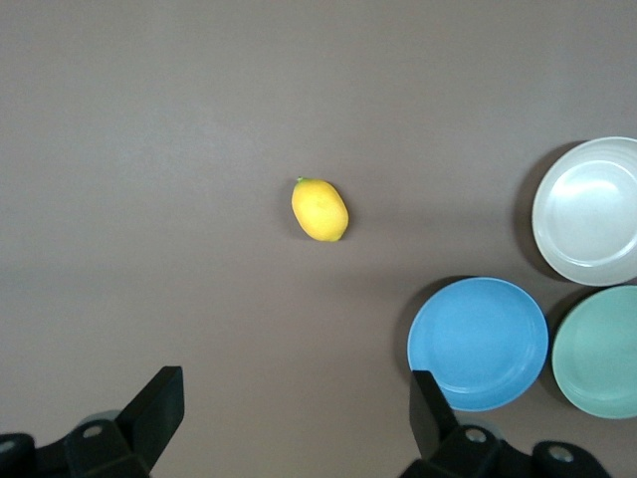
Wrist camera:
how much do we translate the arm in the plane at right angles to the fingers to target the lemon seen at (319, 208)
[centimeters] Right: 0.8 cm / up: 7.7 cm
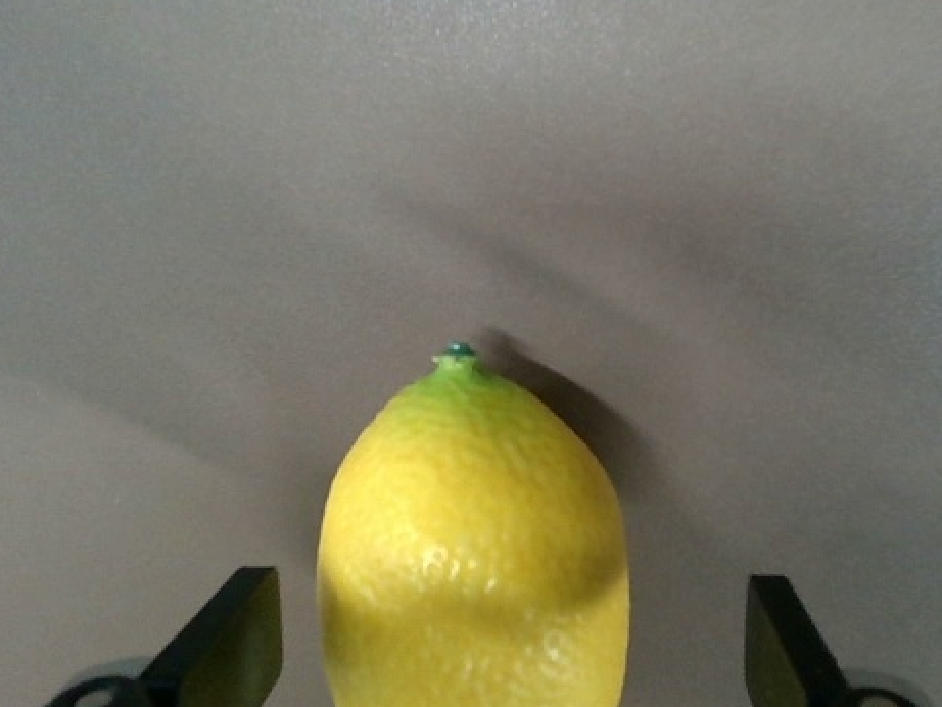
how much do we translate the arm in the plane at right angles to the fingers to target the lemon seen at (473, 585)
[centimeters] Left: 0.5 cm / up: 2.0 cm
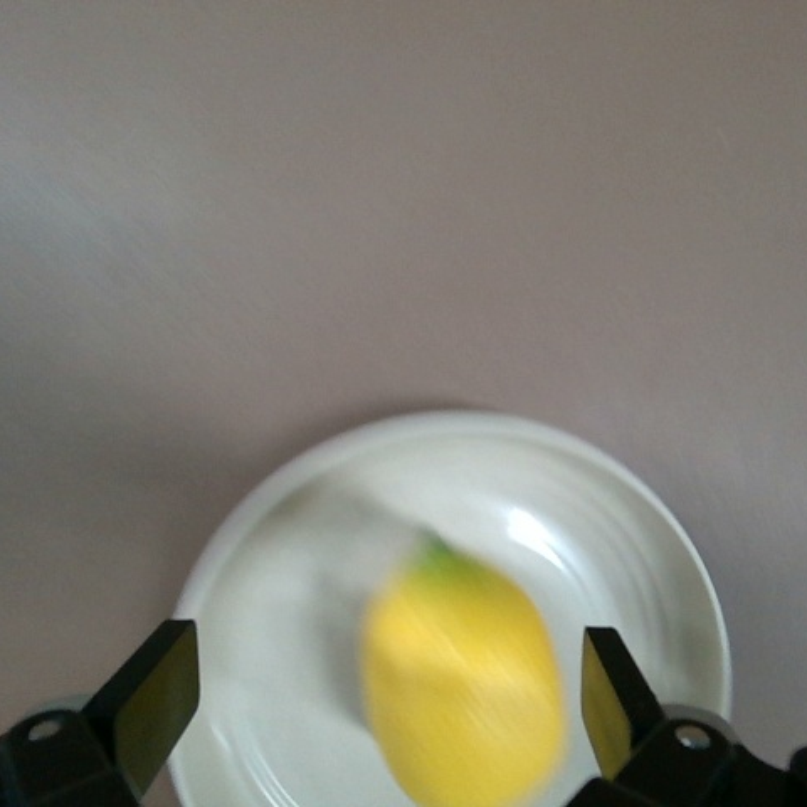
how much do we translate the arm in the plane at right angles to the fingers to target the lemon seen at (463, 681)
[centimeters] Right: 1.9 cm / down: 1.3 cm
